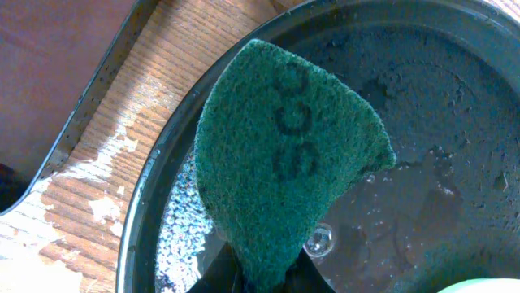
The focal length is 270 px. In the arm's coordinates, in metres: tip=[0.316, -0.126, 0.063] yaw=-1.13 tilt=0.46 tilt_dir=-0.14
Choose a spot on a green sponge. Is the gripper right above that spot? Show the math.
Green sponge: at (291, 139)
Spot straight below the gripper: (259, 240)
Error right in the image: about 0.002 m
Error up in the image: about 0.038 m
Image right, in the arm's axes = (cos(yaw), sin(yaw)) = (cos(-1.13), sin(-1.13)) = (0.427, -0.904)
Image up, in the arm's axes = (-sin(yaw), cos(yaw)) = (0.904, 0.427)
Move = error right * image right + error up * image up = 0.002 * (0.427, -0.904) + 0.038 * (0.904, 0.427) = (0.035, 0.014) m
Goal = tip + move = (0.316, -0.126) + (0.035, 0.014) = (0.351, -0.112) m
Distance to move = sqrt(0.035^2 + 0.014^2) = 0.038 m
Lined up (within 0.02 m)? 0.038 >= 0.02, so no
